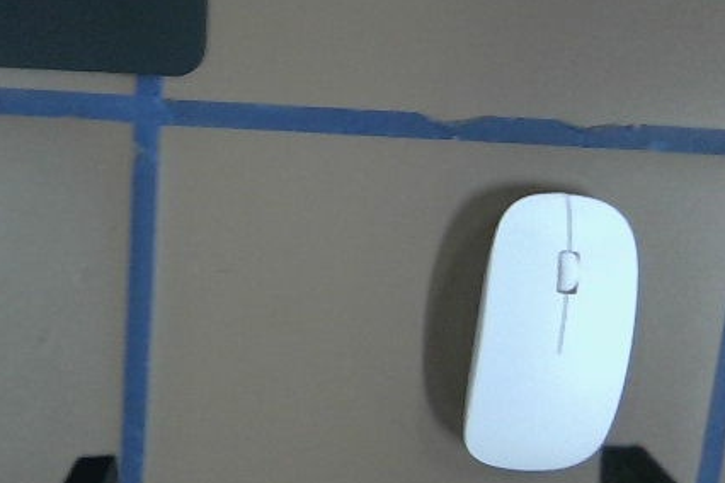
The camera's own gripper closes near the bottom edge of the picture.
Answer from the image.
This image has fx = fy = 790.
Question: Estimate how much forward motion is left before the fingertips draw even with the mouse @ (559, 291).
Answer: 12.5 cm or so.

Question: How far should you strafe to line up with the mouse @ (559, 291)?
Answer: Roughly 8.2 cm right.

